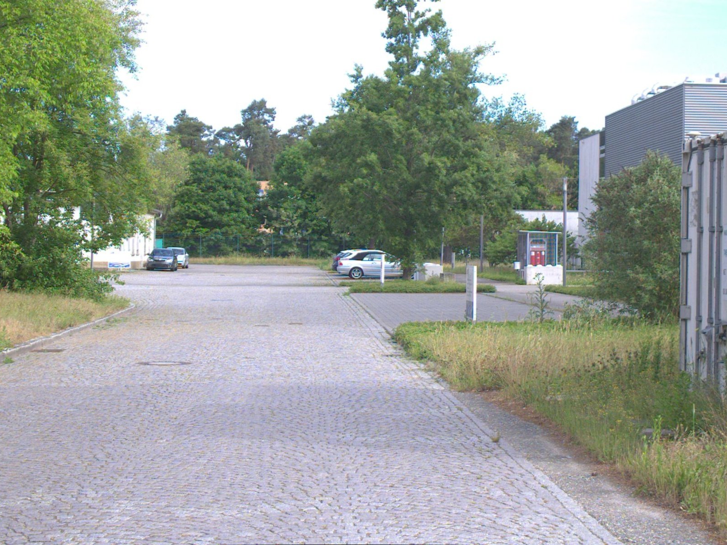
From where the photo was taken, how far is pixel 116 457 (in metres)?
11.2

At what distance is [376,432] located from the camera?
1265 cm

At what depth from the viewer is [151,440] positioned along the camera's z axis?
477 inches

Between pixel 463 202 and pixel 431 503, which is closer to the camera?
pixel 431 503

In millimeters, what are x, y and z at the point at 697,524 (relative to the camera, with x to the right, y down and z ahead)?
(1847, 1387, 8657)

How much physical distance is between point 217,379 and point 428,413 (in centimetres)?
409

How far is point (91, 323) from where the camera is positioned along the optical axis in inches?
1159

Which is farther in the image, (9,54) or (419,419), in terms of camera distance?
(9,54)

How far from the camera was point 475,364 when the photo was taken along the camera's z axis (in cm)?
1816

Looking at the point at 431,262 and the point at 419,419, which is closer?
the point at 419,419

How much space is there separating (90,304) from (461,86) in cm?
3551

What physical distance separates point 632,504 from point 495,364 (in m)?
8.17

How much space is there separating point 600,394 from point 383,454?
8.21 feet

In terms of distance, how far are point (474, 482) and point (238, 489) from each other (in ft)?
5.05

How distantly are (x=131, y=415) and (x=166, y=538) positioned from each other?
5.86 m

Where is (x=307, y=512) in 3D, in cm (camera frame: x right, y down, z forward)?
(-32, 137, 896)

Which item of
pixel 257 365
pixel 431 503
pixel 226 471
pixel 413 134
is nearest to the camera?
pixel 431 503

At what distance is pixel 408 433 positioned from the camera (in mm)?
12577

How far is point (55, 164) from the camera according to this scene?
116 ft

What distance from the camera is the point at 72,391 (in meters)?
16.4

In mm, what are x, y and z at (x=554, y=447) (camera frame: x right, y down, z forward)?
(1462, 1329, 11968)

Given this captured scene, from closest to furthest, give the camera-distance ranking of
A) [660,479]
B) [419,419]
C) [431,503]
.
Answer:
[431,503] → [660,479] → [419,419]

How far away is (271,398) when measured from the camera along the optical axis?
49.9 ft
